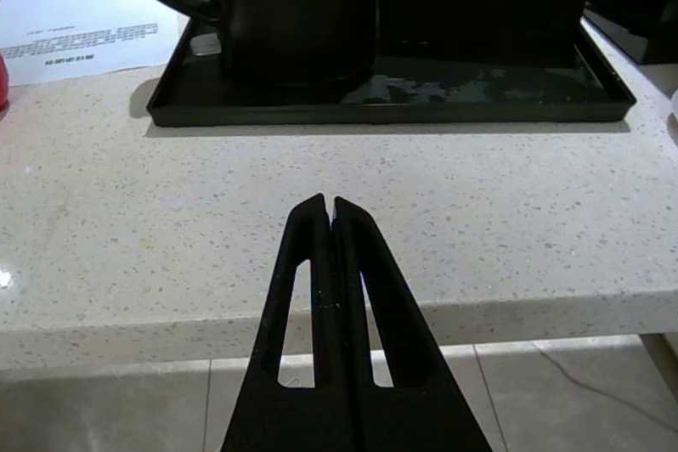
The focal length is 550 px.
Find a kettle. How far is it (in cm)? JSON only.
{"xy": [290, 7], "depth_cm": 40.9}
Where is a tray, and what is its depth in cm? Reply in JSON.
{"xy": [426, 87], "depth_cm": 44.1}
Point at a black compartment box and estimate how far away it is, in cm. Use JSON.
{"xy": [464, 9], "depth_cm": 45.6}
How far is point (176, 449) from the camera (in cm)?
111.6
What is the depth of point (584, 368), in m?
1.17
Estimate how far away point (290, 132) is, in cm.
41.6
